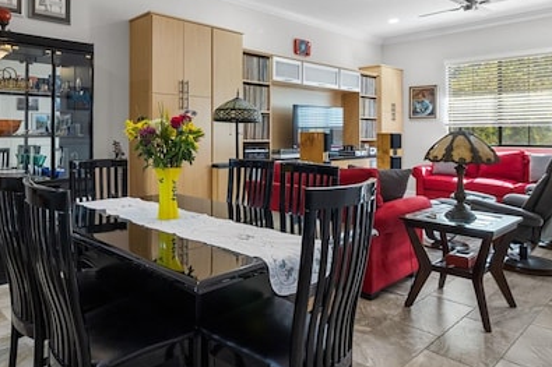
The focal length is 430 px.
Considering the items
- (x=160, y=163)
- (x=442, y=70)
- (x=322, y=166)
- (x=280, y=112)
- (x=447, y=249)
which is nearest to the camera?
(x=160, y=163)

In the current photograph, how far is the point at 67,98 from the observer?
356 centimetres

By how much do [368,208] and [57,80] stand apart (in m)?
3.08

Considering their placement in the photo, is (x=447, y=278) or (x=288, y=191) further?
(x=447, y=278)

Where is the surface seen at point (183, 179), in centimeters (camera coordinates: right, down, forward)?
(-95, -5, 430)

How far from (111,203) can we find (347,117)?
17.6ft

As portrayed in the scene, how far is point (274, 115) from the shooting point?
20.5 ft

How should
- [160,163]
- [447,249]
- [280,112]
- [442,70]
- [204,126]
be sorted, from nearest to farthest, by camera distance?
[160,163] → [447,249] → [204,126] → [280,112] → [442,70]

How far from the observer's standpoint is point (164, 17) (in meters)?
3.99

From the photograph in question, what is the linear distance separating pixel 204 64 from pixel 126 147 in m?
1.20

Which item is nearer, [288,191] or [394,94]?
[288,191]

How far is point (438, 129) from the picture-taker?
765 cm

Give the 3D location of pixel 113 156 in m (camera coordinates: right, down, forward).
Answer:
(-1.62, -0.27, 4.11)

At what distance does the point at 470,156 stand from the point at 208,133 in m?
2.55

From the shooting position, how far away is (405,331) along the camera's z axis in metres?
2.78

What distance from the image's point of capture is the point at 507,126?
7.11m

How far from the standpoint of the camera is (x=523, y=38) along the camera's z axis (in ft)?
22.1

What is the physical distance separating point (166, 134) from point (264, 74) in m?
3.77

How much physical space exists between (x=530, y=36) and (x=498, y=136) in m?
1.52

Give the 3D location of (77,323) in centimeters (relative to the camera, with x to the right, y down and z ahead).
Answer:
(-60, 42, 128)

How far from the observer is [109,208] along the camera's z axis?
7.95 ft

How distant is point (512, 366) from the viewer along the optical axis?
2460mm

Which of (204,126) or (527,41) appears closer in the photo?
(204,126)
